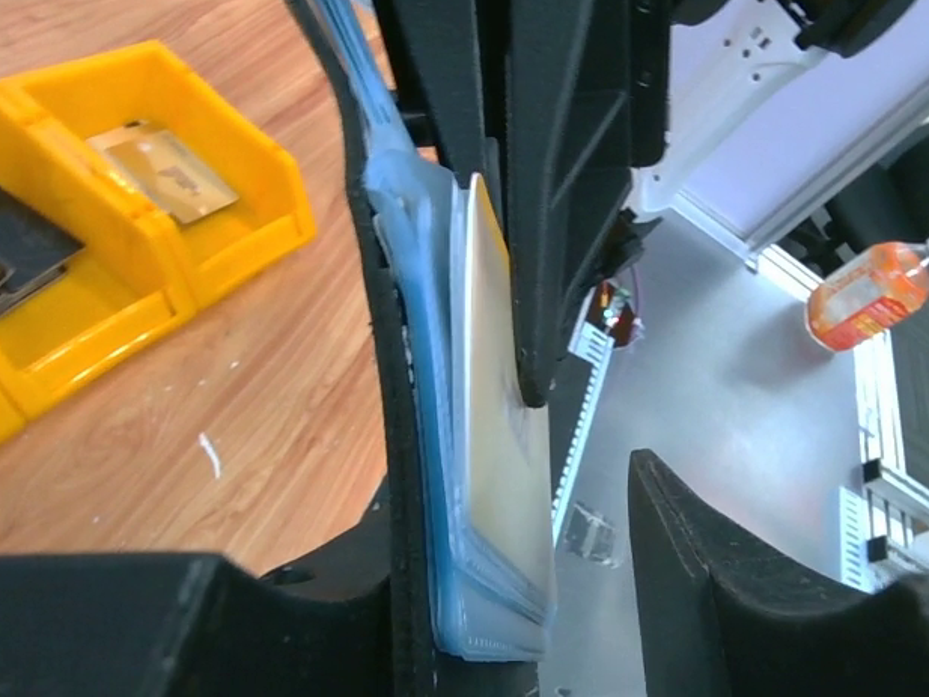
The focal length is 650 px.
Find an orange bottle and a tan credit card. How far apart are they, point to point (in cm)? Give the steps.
Orange bottle: pixel (874, 291), depth ≈ 81.1 cm
Tan credit card: pixel (142, 148), depth ≈ 49.6 cm
Difference across the image ≈ 72.3 cm
Depth difference = 81.1 - 49.6 = 31.5 cm
Straight-line distance = √(difference across the image² + depth difference²) = √(72.3² + 31.5²) = 78.9 cm
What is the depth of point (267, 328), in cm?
49.2
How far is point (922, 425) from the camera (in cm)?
255.1
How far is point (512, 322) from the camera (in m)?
0.119
